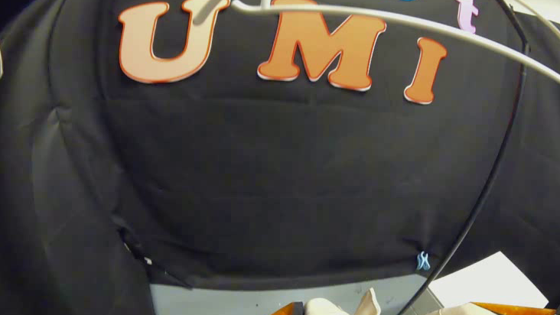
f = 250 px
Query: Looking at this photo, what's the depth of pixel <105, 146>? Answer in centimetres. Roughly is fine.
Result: 73 centimetres.
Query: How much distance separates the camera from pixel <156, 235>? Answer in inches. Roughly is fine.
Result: 37 inches.
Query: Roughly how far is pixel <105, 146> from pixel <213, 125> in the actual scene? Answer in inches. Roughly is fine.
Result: 17 inches.
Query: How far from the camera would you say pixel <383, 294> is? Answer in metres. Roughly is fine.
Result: 1.12 metres.
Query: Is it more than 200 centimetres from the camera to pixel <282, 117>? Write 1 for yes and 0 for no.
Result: 0
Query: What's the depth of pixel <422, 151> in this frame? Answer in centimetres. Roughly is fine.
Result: 91 centimetres.
